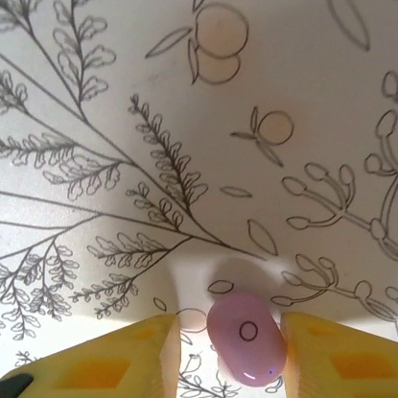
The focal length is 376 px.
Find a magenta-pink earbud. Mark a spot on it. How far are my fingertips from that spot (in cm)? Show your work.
Where the fingertips would meet: at (230, 330), depth ≈ 9.3 cm
Magenta-pink earbud: at (246, 337), depth ≈ 8.9 cm
Ahead = object depth - fingertip depth = 8.9 - 9.3 = -0.4 cm
Right of the fingertips ≈ 0.4 cm
Down from the fingertips ≈ 0.0 cm
Total distance = √(ahead² + right² + down²) = √((-0.4)² + 0.4² + 0.0²) = 0.6 cm
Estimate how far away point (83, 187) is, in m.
0.079
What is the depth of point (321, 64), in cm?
6.7
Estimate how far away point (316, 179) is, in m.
0.078
